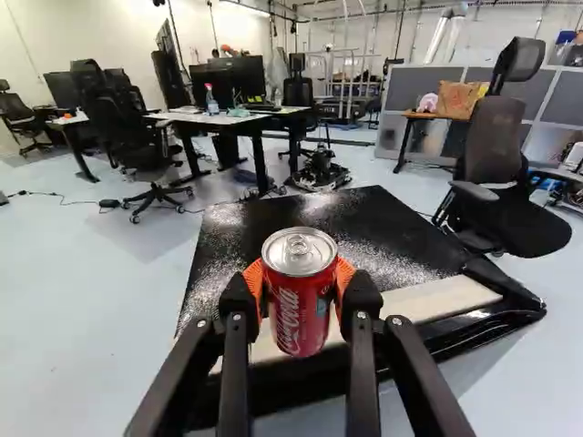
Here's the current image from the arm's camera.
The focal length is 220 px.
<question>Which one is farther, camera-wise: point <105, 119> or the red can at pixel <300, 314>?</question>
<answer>Point <105, 119></answer>
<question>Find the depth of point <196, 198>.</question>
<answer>Roughly 7.6 feet</answer>
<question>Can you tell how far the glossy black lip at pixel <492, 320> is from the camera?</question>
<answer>Roughly 0.9 feet</answer>
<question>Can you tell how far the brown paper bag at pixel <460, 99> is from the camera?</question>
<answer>Roughly 7.2 feet</answer>
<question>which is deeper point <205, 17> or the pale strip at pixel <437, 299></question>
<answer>Point <205, 17></answer>
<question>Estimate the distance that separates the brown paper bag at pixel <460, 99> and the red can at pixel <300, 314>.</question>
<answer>Roughly 9.7 feet</answer>
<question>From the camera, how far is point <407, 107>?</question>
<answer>Roughly 9.5 feet</answer>
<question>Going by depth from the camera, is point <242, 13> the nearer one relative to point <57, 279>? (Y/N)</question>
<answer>N</answer>
